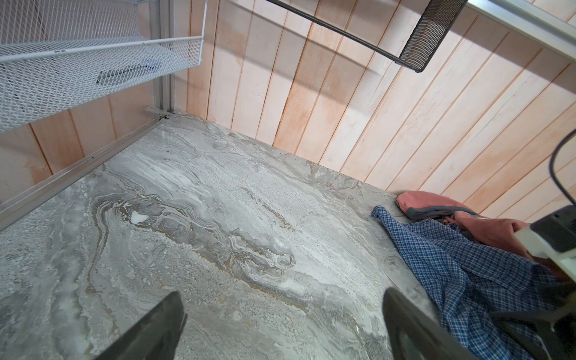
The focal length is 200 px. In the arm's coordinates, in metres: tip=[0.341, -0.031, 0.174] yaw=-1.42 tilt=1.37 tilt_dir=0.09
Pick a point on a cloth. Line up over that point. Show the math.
Cloth: at (477, 279)
Where the gripper would land: below the image
Error right in the image: about 0.344 m
Error up in the image: about 0.113 m
Image right, in the arm's axes = (cos(yaw), sin(yaw)) = (cos(-1.42), sin(-1.42)) = (0.150, -0.989)
Image up, in the arm's axes = (-sin(yaw), cos(yaw)) = (0.989, 0.150)
Move = error right * image right + error up * image up = 0.344 * (0.150, -0.989) + 0.113 * (0.989, 0.150) = (0.163, -0.323) m
New position = tip + move = (0.341, -0.031) + (0.163, -0.323) = (0.504, -0.354) m
Distance to move = sqrt(0.163^2 + (-0.323)^2) = 0.362 m
Lined up before the move (within 0.02 m)? 0.362 >= 0.02, so no
